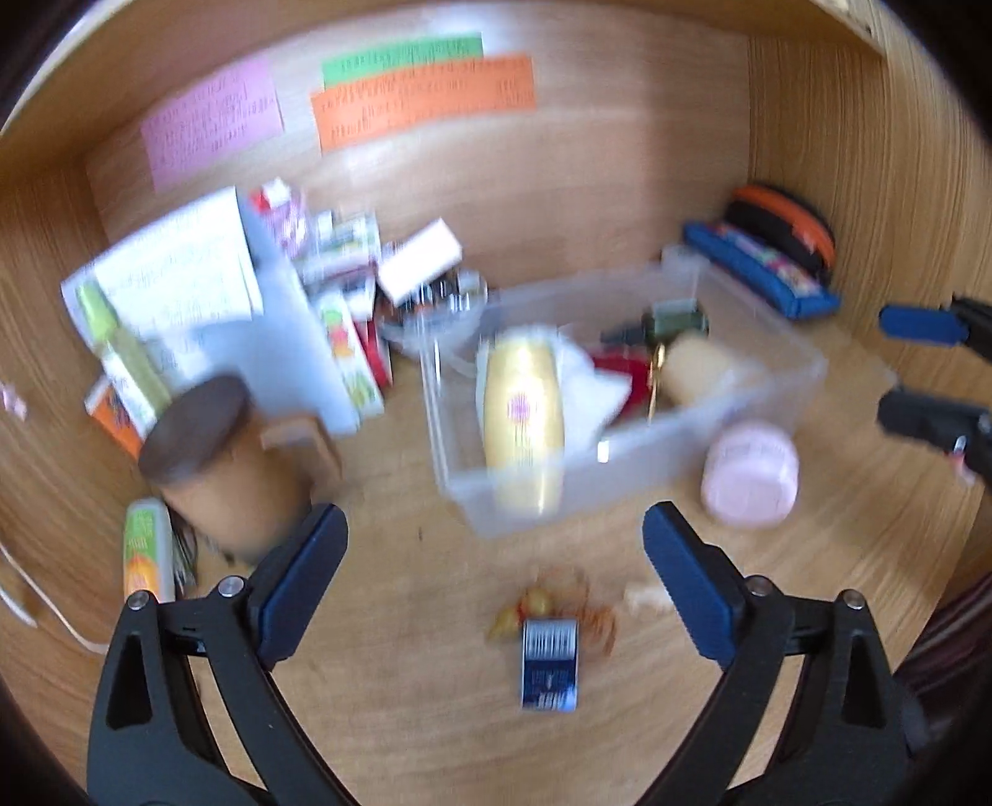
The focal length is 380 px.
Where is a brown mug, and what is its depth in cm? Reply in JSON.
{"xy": [229, 469], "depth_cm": 16.1}
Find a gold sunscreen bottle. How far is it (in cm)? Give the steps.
Position in the image: (521, 412)
Edge pixels: (523, 337), (523, 515)
Size in the image = 515 - 337 = 178 px
Physical size: about 10.4 cm
Distance from the camera = focal length * physical size / size in the image = 380 * 10.4 / 178 = 22.2 cm
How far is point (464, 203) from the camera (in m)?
0.341
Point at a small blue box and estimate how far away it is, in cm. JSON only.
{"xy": [549, 687], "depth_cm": 14.6}
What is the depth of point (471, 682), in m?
0.161
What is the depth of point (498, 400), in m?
0.224
